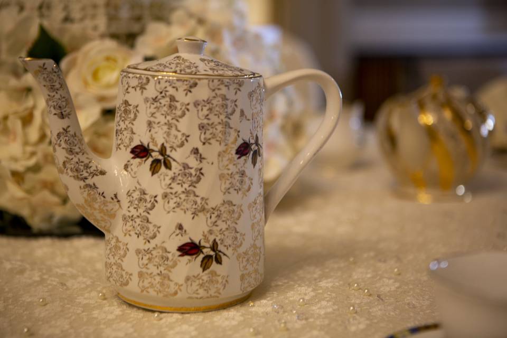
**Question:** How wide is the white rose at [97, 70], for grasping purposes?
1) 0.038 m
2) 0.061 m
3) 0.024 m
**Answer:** 2)

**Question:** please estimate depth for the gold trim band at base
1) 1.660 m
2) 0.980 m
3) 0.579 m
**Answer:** 3)

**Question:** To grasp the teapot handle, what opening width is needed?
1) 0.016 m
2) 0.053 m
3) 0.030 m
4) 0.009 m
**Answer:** 2)

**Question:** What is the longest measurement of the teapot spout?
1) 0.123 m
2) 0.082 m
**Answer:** 1)

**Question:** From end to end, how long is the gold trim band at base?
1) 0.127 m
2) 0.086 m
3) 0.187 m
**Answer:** 2)

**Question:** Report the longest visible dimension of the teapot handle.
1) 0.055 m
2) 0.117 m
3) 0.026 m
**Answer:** 2)

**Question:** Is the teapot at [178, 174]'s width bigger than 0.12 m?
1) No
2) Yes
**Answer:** 2)

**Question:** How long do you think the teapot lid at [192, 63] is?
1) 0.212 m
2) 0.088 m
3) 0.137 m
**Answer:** 2)

